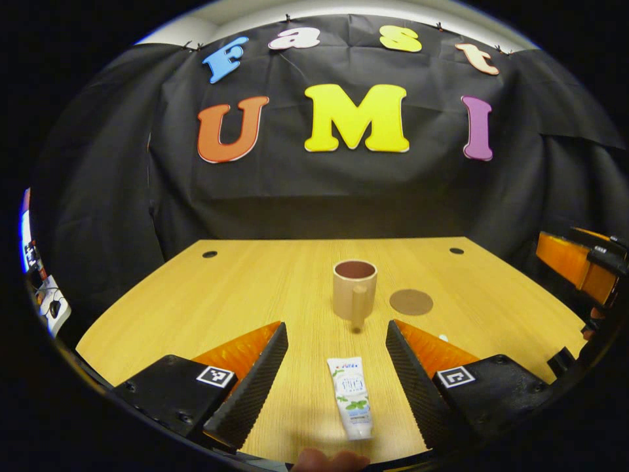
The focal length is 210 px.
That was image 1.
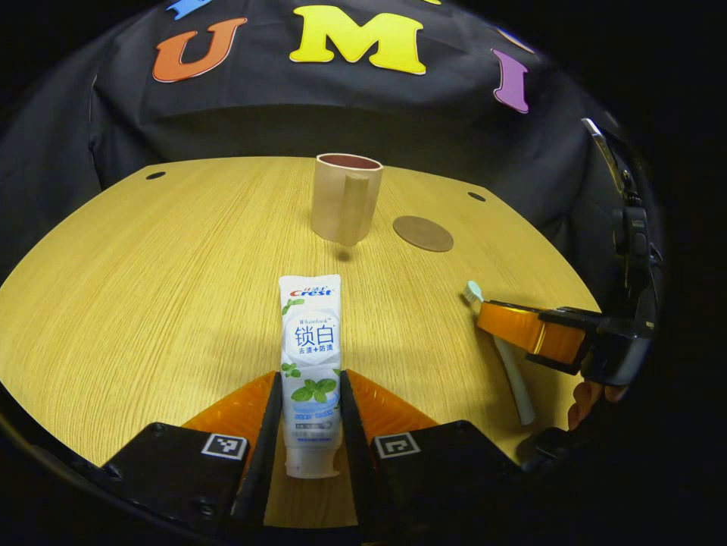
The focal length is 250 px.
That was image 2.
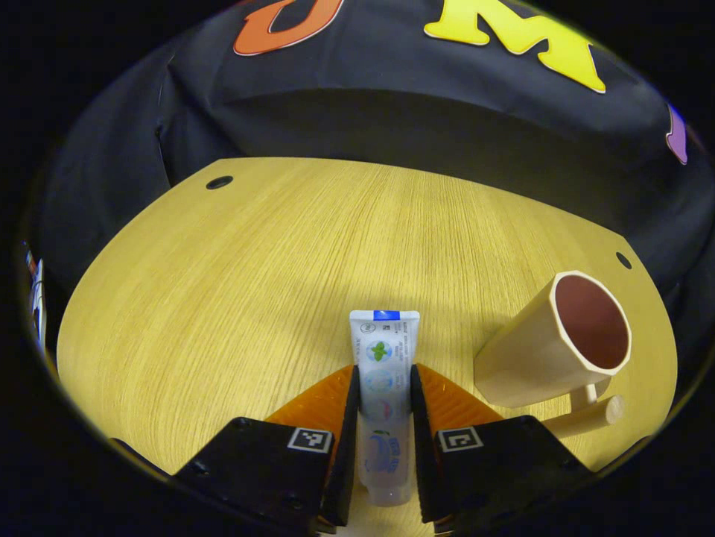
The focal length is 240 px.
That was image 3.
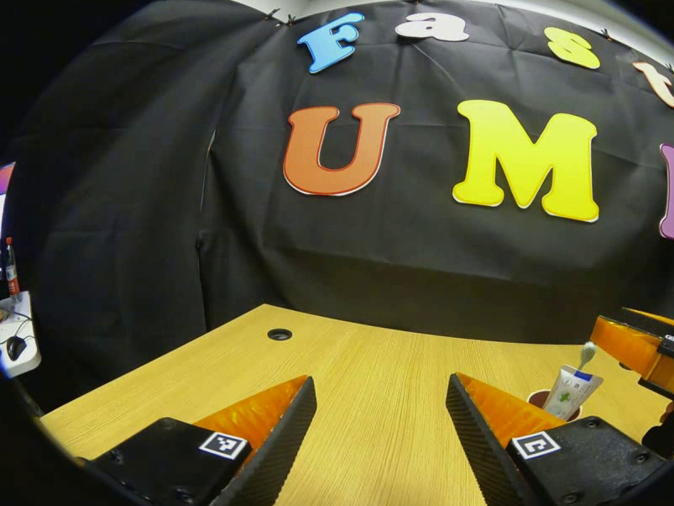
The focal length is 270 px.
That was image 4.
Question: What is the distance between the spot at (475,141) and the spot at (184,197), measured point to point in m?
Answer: ~0.803 metres

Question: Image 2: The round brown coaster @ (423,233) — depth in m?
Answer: ~0.321 metres

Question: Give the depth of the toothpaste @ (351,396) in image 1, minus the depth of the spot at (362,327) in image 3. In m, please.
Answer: 0.044 metres

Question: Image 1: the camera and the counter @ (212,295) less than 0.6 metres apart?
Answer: yes

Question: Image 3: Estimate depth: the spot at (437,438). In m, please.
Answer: ~0.060 metres

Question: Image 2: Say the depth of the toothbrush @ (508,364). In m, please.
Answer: ~0.173 metres

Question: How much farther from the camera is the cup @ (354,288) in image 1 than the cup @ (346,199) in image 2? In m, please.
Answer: 0.068 metres

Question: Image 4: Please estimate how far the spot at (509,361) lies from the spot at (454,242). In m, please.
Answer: ~0.355 metres

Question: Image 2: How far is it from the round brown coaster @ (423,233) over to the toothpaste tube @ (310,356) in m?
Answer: ~0.249 metres

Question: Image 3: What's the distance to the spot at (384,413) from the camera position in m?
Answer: ~0.114 metres

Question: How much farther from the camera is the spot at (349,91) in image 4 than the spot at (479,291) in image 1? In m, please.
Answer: 0.320 metres

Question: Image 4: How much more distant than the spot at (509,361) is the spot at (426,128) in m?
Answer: ~0.117 metres

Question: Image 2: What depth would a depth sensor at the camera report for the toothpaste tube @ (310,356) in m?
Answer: ~0.133 metres

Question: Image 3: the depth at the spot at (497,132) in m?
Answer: ~0.320 metres

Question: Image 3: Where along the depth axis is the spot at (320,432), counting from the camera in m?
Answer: ~0.066 metres

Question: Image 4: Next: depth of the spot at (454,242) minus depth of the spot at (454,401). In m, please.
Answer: ~0.484 metres

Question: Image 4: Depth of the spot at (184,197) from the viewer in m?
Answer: ~0.693 metres

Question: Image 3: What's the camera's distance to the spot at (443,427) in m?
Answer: ~0.070 metres

